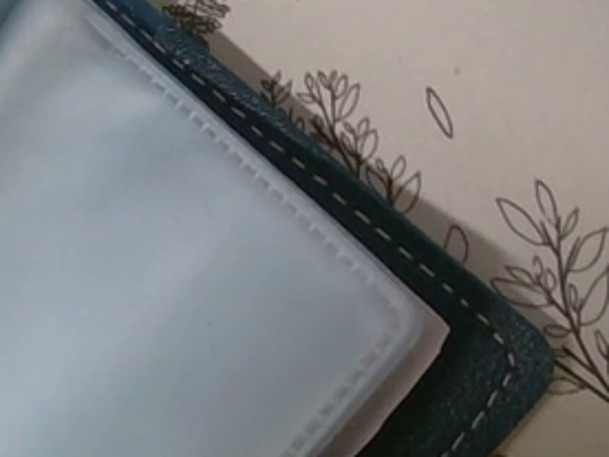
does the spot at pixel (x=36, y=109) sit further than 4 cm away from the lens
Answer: Yes.
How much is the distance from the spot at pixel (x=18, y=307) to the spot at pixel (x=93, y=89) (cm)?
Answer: Approximately 2.5 cm.
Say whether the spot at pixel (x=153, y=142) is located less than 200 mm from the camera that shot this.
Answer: Yes.
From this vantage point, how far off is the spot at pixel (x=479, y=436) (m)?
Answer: I'd estimate 0.087 m.
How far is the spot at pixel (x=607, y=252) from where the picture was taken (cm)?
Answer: Depth: 8.7 cm.
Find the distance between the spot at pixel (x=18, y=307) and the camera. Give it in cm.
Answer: Close to 9.4 cm.
